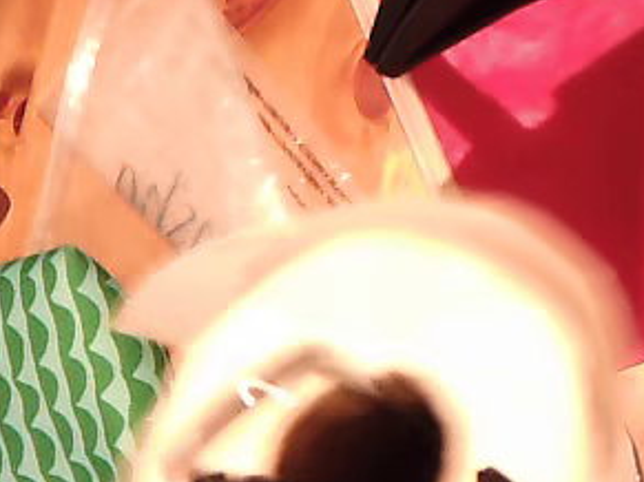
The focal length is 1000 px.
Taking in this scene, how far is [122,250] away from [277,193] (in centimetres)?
7.8

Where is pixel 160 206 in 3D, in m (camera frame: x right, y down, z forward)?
(-0.076, -0.016, 0.468)

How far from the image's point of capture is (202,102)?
0.480 m

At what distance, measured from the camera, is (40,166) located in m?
0.492

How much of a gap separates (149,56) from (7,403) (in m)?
0.183

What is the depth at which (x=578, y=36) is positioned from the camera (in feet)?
1.464

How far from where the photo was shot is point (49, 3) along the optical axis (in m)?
0.519

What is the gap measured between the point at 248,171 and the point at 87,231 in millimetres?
83

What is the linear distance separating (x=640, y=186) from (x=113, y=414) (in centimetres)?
23.6

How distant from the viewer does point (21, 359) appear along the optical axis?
0.410 meters

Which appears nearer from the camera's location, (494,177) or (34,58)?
(494,177)

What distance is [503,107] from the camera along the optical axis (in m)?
0.444

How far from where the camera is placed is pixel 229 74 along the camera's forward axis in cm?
48.1

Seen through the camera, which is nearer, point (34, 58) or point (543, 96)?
point (543, 96)

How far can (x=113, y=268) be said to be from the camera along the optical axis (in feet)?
1.527

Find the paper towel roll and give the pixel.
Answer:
(518, 361)

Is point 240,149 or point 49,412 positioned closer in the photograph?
point 49,412

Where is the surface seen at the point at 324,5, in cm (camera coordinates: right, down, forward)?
(0.1, -11.2, 48.0)
